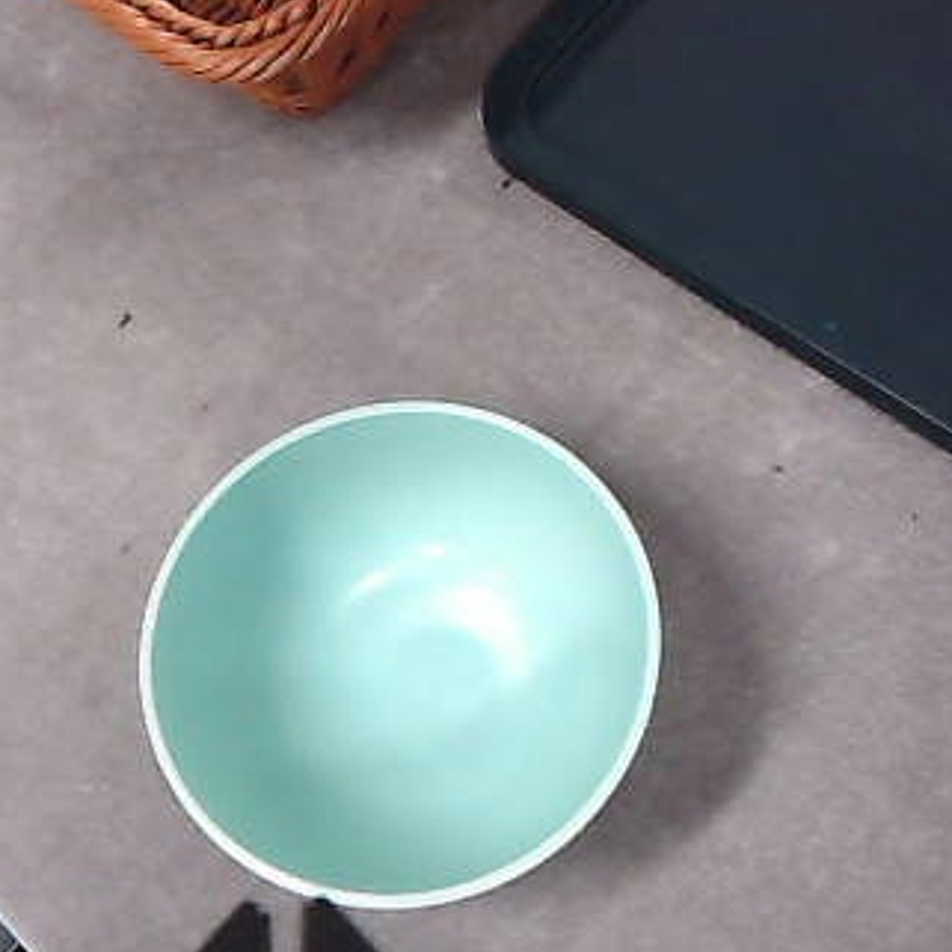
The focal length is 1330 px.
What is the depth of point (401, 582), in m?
0.358
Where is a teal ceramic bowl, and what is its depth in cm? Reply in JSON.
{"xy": [395, 665], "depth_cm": 35.6}
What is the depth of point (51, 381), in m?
0.418
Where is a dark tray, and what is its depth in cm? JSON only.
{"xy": [903, 137], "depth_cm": 36.1}
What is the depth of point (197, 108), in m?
0.435
